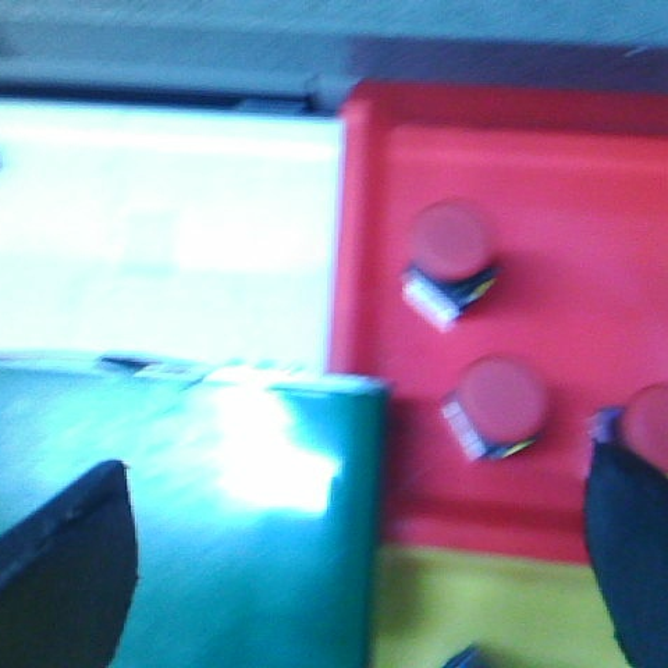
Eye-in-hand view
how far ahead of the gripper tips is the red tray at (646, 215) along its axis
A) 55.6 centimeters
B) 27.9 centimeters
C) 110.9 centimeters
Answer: B) 27.9 centimeters
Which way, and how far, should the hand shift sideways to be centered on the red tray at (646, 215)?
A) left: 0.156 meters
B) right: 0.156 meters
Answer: B) right: 0.156 meters
